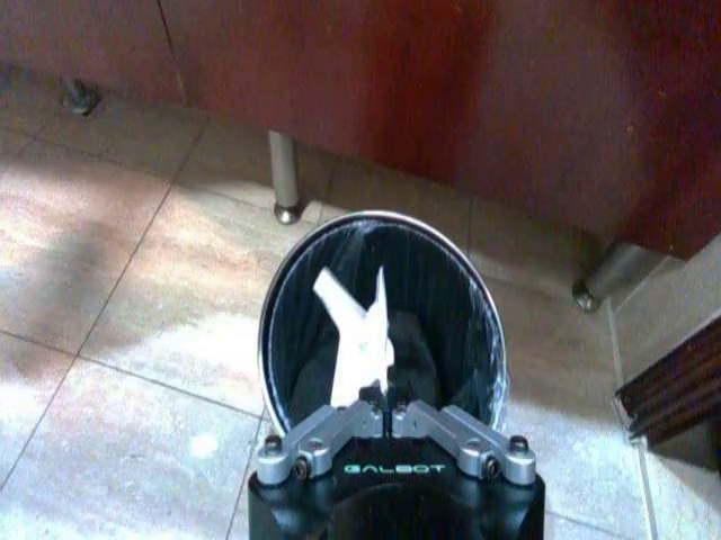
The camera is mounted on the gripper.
foreground pick, point (148, 119) vs point (297, 102):
point (297, 102)
depth reading for point (552, 25) (inches):
15.3
depth to point (505, 183) (inches):
20.5
point (141, 44) distance to camera (inches):
20.2
closer to viewer point (152, 435) vs point (590, 240):
point (152, 435)
